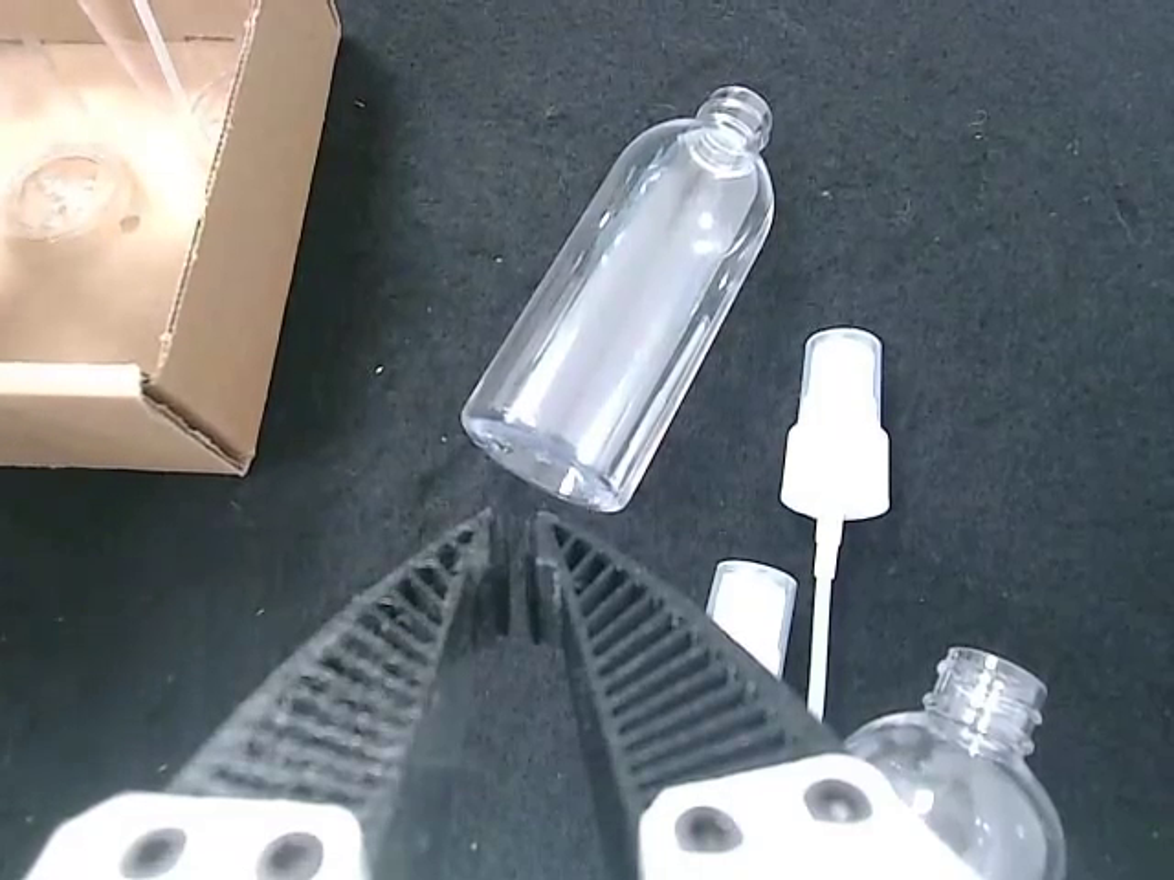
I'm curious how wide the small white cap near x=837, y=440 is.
0.019 m
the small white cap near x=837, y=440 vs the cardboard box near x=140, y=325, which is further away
The cardboard box
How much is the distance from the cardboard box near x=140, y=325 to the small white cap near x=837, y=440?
0.187 m
